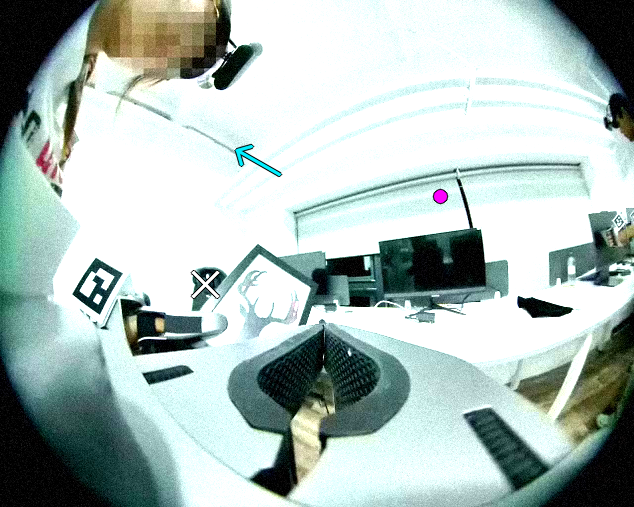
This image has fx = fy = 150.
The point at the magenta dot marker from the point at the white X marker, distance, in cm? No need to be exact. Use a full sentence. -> The distance of the point at the magenta dot marker from the point at the white X marker is about 181 cm.
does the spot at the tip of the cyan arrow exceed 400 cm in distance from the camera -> nope
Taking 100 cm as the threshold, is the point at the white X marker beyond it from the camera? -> nope
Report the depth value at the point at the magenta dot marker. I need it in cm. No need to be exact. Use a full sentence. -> Along the camera's viewing axis, the point at the magenta dot marker is 103 cm out.
